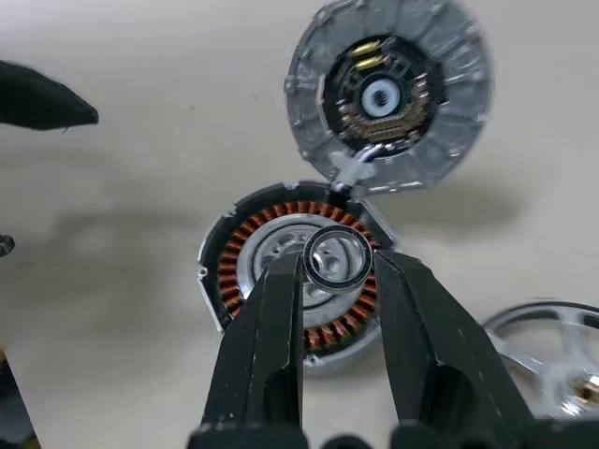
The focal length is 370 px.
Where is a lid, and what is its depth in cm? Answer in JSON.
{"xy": [389, 94], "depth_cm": 16.4}
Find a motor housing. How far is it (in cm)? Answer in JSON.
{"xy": [248, 266], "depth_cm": 17.2}
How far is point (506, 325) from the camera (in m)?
0.166
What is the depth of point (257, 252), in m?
0.175
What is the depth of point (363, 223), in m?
0.178
